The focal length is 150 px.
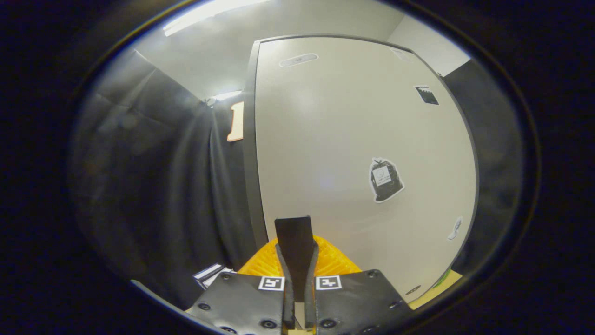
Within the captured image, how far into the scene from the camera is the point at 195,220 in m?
0.856

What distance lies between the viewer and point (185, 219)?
0.775 m

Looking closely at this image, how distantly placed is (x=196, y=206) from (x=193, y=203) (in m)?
0.034

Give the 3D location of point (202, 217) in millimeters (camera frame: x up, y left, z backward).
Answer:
(-375, 722, -908)

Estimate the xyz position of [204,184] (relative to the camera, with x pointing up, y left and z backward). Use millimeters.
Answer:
(-93, 715, -962)

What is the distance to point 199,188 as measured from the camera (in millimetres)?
944

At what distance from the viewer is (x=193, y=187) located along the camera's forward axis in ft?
2.977

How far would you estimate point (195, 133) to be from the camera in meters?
0.953

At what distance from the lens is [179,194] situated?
2.540ft

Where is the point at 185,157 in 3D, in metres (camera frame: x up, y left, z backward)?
(0.136, 0.835, -0.866)

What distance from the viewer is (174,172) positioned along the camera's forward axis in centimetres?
75.5

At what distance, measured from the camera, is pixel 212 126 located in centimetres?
103.8

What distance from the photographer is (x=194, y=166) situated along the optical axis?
37.04 inches
